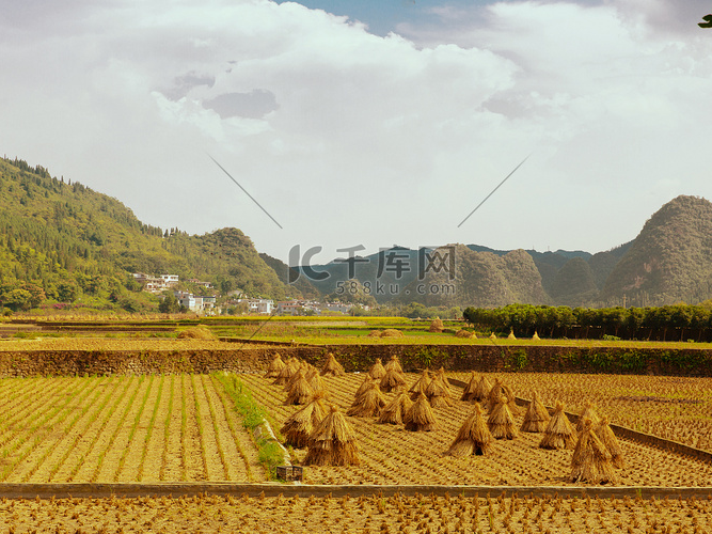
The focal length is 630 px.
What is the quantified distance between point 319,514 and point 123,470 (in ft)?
15.0

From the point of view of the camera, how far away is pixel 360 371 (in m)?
33.1

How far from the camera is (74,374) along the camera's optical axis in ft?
95.6

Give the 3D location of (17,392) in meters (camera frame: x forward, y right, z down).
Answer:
(23.25, -12.32, 4.57)

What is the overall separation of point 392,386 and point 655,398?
32.9ft

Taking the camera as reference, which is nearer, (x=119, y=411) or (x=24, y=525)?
(x=24, y=525)

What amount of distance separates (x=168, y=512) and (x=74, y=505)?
1547 millimetres

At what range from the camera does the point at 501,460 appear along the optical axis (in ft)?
46.2

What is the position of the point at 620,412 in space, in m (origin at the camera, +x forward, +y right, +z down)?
(20.41, 8.64, 4.76)

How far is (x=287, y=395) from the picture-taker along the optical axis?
22.3 m

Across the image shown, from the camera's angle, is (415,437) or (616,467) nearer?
(616,467)

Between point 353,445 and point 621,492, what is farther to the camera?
point 353,445

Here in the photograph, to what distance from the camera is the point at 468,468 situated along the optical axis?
523 inches

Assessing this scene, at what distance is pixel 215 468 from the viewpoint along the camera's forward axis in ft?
41.4

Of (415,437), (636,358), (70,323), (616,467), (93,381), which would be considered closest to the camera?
(616,467)

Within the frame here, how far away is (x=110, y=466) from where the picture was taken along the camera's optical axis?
1258 cm

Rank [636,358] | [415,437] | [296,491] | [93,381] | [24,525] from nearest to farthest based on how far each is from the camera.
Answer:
[24,525], [296,491], [415,437], [93,381], [636,358]

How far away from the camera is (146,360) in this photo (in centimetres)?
3023

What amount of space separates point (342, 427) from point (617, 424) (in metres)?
9.36

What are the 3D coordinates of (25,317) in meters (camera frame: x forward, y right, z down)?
(76.74, -39.76, 6.11)

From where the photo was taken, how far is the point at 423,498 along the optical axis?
424 inches

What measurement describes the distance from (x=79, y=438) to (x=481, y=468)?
373 inches

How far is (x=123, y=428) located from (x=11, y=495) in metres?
6.02
